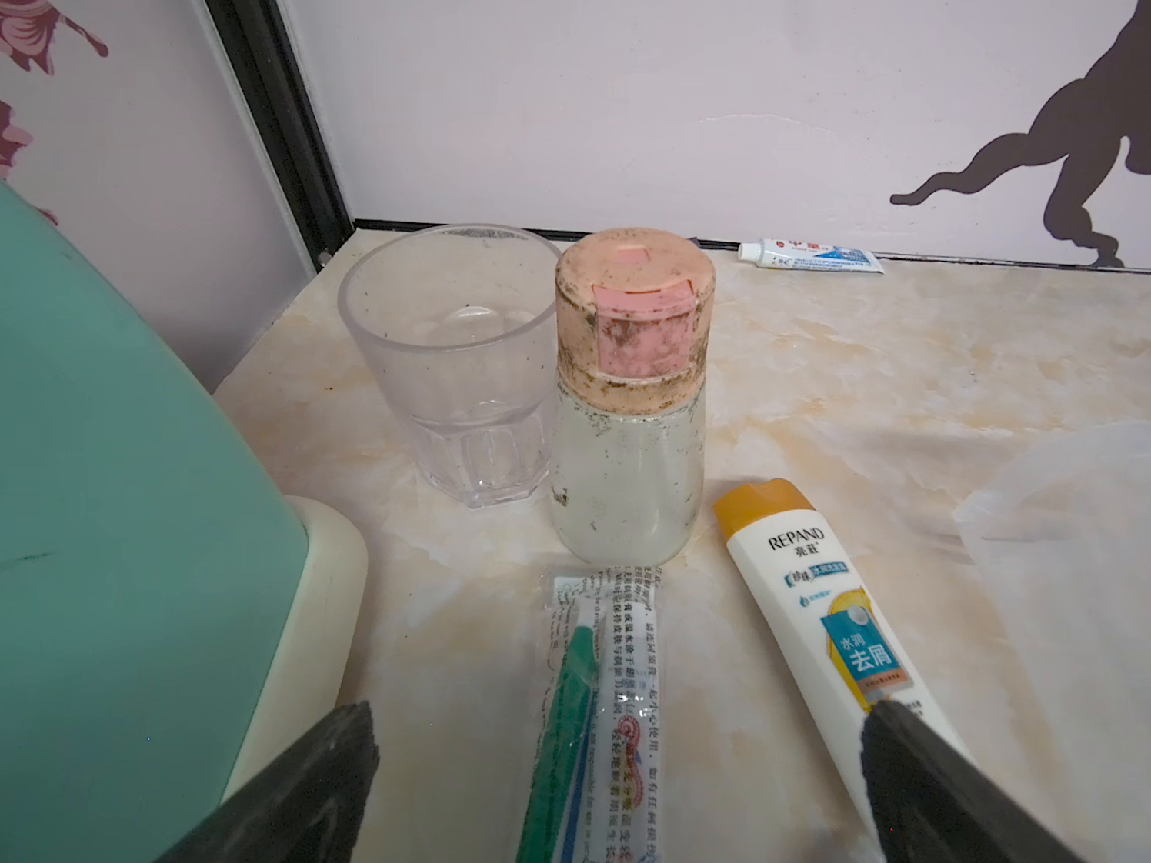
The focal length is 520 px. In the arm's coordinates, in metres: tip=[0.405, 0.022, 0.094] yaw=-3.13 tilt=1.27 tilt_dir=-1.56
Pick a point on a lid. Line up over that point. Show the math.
Lid: pixel (752, 501)
Where the gripper would land: (608, 825)
Error right in the picture ~ 0.058 m
Error up in the picture ~ 0.103 m
Picture right, in the arm's axes = (cos(yaw), sin(yaw)) = (cos(-3.13), sin(-3.13)) = (-1.000, -0.012)
Picture up, in the arm's axes = (-sin(yaw), cos(yaw)) = (0.012, -1.000)
Move = error right * picture right + error up * picture up = 0.058 * (-1.000, -0.012) + 0.103 * (0.012, -1.000) = (-0.057, -0.104) m
Target = tip + move = (0.405, 0.022) + (-0.057, -0.104) = (0.348, -0.082) m
Distance to move = sqrt((-0.057)**2 + (-0.104)**2) = 0.119 m
Lined up to begin with (within 0.02 m)? 0.119 >= 0.02, so no
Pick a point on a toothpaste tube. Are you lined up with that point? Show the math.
Toothpaste tube: pixel (772, 254)
Where the gripper would land: (608, 825)
Error right in the picture ~ 0.118 m
Error up in the picture ~ 0.325 m
Picture right, in the arm's axes = (cos(yaw), sin(yaw)) = (cos(-3.13), sin(-3.13)) = (-1.000, -0.012)
Picture up, in the arm's axes = (-sin(yaw), cos(yaw)) = (0.012, -1.000)
Move = error right * picture right + error up * picture up = 0.118 * (-1.000, -0.012) + 0.325 * (0.012, -1.000) = (-0.114, -0.326) m
Target = tip + move = (0.405, 0.022) + (-0.114, -0.326) = (0.291, -0.304) m
Distance to move = sqrt((-0.114)**2 + (-0.326)**2) = 0.345 m
Lined up (within 0.02 m)? 0.345 >= 0.02, so no
